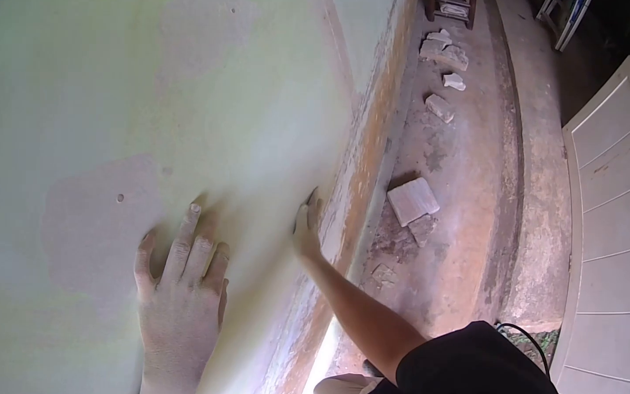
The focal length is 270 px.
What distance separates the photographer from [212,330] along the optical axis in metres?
0.229

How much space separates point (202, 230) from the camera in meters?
0.263

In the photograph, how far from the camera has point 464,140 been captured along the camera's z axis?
4.951 ft

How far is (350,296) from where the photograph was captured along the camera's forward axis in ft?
1.474

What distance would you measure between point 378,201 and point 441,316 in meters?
0.723

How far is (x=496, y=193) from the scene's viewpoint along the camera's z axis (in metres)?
1.364

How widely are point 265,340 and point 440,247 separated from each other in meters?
1.086

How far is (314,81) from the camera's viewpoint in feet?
1.564

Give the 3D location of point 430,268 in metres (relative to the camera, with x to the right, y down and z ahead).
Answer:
(0.603, 0.366, 1.283)

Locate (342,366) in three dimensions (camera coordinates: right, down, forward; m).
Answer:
(0.146, 0.885, 1.212)

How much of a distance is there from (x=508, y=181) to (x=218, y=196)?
1.734m

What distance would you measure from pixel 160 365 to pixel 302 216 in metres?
0.397

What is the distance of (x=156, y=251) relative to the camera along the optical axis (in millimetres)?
228

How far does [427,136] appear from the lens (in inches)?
61.28

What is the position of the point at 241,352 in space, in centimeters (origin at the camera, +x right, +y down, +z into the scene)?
(-14.5, 30.2, 45.2)

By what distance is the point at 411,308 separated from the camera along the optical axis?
4.105 feet

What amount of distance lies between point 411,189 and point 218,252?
125.6 centimetres

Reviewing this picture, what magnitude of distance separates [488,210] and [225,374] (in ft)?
4.940
